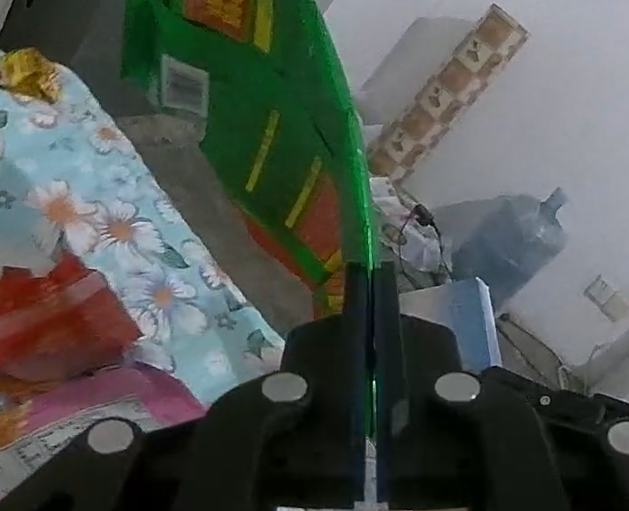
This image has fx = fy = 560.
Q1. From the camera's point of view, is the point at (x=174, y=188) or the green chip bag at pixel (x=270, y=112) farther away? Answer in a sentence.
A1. That would be the point at (x=174, y=188).

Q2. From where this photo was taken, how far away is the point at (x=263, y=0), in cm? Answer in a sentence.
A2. That's 13.5 centimetres.

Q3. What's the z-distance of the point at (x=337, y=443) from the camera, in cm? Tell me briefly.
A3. 7.8 centimetres.

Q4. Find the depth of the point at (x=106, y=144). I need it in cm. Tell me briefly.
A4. 47.5 centimetres or so.

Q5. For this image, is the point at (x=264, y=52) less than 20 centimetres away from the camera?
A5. yes

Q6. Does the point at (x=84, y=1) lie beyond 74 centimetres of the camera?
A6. yes

